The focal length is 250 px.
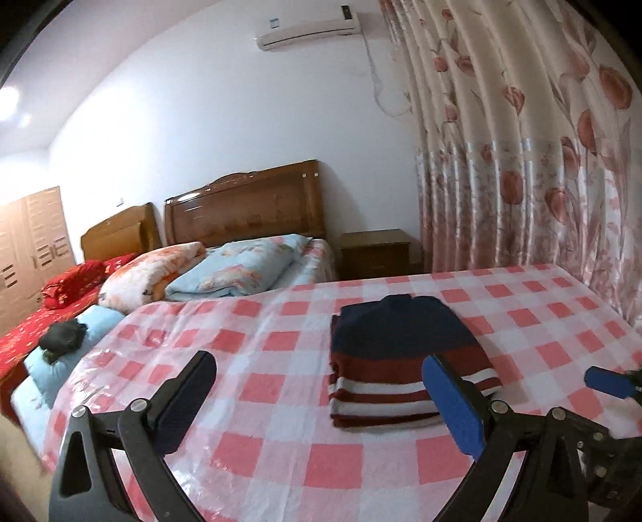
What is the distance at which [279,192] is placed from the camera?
5.897ft

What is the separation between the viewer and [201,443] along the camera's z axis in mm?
233

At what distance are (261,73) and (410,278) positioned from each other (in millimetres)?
2049

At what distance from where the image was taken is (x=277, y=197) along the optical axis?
181.1 cm

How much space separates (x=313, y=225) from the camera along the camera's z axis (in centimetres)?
183.8

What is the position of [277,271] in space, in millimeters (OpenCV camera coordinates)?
(-206, -39, 1224)

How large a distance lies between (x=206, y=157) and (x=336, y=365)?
218.7 cm

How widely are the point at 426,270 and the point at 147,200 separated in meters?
2.709

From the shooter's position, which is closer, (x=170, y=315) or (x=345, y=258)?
(x=170, y=315)

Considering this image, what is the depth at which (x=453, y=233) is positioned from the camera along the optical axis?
3.772 ft

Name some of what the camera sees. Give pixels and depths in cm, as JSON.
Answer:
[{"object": "pink-checked cloth", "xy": [261, 402], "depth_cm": 29.8}, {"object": "wooden headboard", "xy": [245, 212], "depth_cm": 187.7}, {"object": "nightstand", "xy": [377, 252], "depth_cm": 161.6}, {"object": "small sweater", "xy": [401, 361], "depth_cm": 27.6}]

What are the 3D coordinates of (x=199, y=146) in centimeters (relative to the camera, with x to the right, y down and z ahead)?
(-106.7, -118.5, 178.6)

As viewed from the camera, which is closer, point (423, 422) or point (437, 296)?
point (423, 422)

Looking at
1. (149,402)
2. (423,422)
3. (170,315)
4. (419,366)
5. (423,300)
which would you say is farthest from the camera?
(170,315)

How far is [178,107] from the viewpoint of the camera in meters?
1.627

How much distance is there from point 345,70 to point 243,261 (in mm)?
1661

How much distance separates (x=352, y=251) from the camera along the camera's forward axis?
5.369 ft

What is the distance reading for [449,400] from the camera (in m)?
0.078
